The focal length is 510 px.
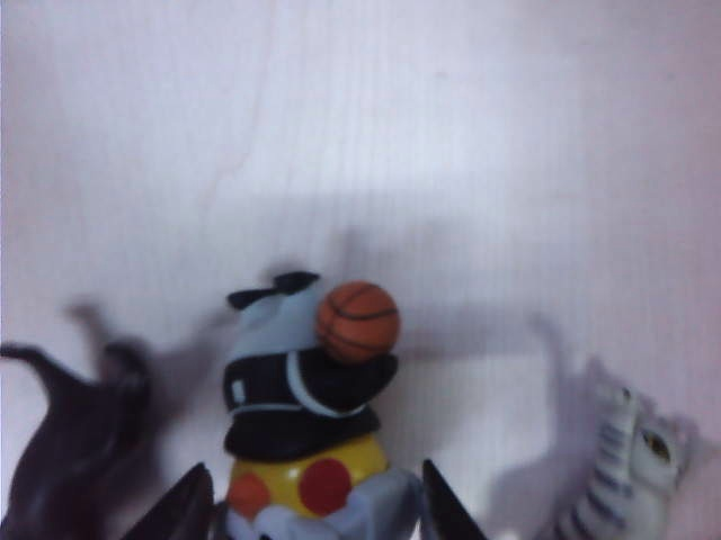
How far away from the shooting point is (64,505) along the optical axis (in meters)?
0.101

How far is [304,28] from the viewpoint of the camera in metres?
0.120

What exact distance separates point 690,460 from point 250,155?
5.14 inches

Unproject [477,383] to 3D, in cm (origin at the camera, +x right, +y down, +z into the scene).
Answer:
(2.7, 2.8, 12.4)

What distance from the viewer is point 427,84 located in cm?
12.2

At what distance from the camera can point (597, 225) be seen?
12.5 cm

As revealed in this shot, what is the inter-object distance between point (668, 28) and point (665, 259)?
57mm

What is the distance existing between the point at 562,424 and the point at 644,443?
20 mm

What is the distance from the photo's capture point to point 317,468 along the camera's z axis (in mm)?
88

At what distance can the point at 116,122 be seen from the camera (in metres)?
0.118

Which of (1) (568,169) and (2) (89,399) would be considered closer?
(2) (89,399)

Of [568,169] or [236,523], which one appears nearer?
[236,523]

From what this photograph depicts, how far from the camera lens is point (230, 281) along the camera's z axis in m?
0.119

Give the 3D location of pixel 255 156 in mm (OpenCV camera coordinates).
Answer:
(-26, -26, 120)

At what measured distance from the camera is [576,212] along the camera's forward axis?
125mm

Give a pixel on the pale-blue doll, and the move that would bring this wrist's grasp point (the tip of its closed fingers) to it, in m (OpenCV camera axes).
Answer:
[306,417], offset (-0.002, -0.011, -0.006)

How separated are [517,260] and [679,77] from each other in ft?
0.199
